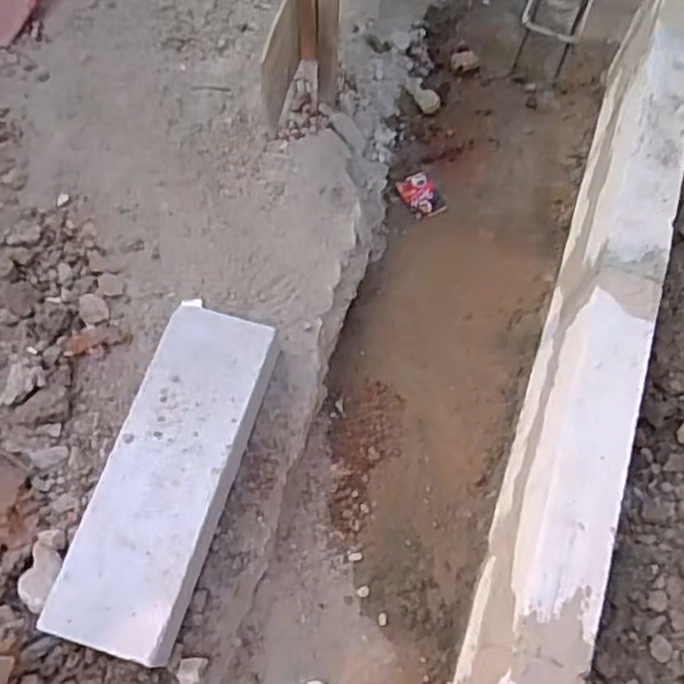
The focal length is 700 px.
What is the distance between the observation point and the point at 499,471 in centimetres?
143.2

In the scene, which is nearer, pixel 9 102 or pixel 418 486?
pixel 418 486

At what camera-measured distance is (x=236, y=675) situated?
1.278 m

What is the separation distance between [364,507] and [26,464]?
2.167 feet

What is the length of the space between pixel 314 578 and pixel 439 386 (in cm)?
46.7

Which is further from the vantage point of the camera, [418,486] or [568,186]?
[568,186]

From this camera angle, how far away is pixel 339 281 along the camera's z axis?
4.843 feet

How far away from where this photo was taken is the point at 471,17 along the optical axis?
198.7 centimetres

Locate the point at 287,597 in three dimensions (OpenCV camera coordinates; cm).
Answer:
(-10.5, 49.0, 133.6)

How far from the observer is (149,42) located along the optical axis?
180.7cm

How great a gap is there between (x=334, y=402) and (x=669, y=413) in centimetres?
65.3

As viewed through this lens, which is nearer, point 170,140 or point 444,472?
point 444,472

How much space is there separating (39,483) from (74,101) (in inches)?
37.96

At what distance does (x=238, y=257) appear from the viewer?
1.502 meters

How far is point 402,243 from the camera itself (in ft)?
5.376

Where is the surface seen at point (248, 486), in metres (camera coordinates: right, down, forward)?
(-0.175, 0.272, 1.310)

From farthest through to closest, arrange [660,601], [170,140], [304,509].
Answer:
[170,140]
[304,509]
[660,601]

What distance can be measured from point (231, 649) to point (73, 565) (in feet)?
1.046

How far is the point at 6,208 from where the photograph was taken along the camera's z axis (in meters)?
1.617

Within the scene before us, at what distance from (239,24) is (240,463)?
3.836ft

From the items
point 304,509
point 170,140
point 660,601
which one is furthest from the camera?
point 170,140

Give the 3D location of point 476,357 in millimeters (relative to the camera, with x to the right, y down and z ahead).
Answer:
(291, 34, 1503)

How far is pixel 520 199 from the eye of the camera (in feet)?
5.372
